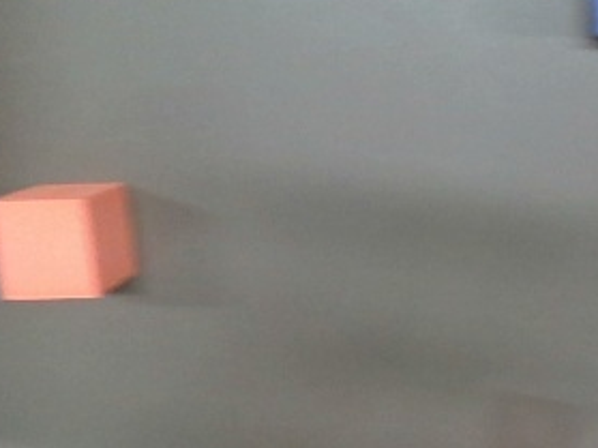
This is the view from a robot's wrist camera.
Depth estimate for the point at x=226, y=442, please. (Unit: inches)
About 23.8 inches from the camera.

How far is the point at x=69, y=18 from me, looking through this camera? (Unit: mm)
It's about 563 millimetres away.

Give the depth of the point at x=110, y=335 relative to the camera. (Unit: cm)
60.6 centimetres.

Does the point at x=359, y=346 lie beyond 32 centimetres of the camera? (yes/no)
yes

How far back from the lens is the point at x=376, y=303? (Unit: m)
It's roughly 0.560 metres from the lens.

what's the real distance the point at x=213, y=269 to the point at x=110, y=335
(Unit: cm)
They're about 9.1 centimetres apart.

